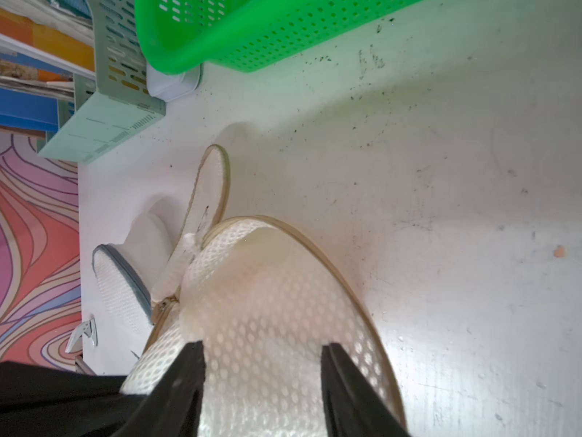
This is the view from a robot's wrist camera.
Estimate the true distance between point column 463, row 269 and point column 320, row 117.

approx. 15.6 cm

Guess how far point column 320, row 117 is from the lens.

approx. 22.7 cm

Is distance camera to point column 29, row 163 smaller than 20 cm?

no

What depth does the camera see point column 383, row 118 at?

approx. 20.0 cm

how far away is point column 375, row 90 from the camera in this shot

approx. 20.2 cm

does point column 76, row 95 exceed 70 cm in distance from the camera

no

